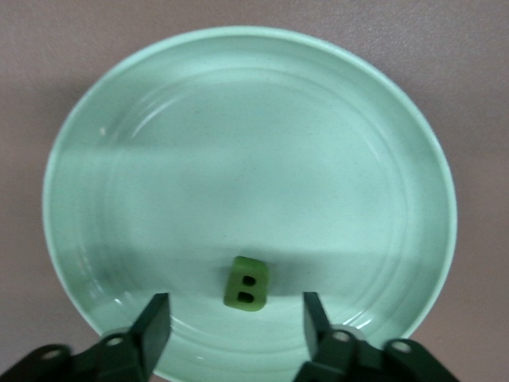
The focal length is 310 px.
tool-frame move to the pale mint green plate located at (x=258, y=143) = 0.01 meters to the right, 0.08 meters up, 0.00 meters back
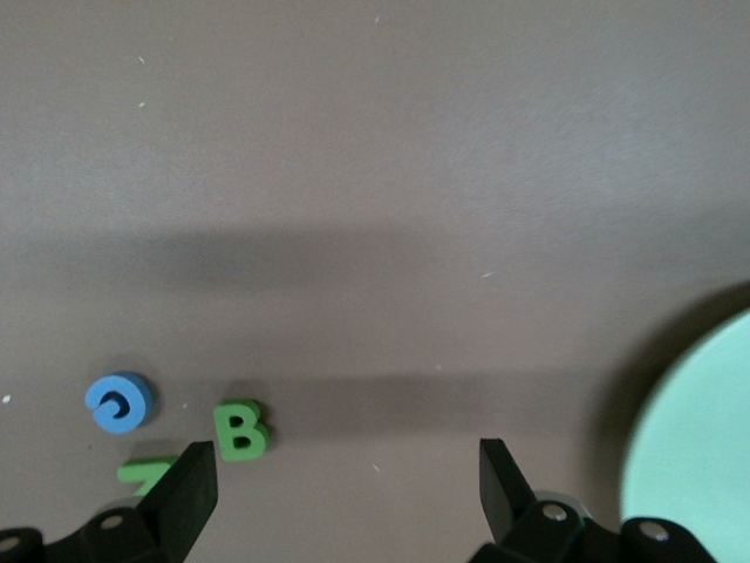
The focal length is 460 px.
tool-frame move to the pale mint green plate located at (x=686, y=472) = 0.17 meters to the right, 0.04 meters down, 0.06 meters forward
